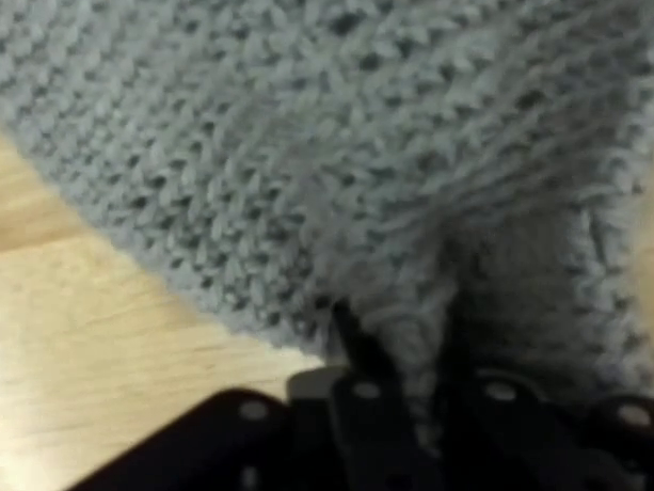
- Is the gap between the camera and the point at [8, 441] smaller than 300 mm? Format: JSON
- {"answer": true}
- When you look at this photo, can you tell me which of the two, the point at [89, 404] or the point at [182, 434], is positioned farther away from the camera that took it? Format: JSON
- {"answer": "point at [89, 404]"}
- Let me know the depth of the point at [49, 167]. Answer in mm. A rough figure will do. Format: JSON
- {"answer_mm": 168}
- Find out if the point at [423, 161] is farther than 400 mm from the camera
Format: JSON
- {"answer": false}
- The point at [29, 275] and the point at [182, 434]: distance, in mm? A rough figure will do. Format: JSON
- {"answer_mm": 92}
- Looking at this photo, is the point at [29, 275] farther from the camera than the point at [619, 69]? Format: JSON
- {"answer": true}
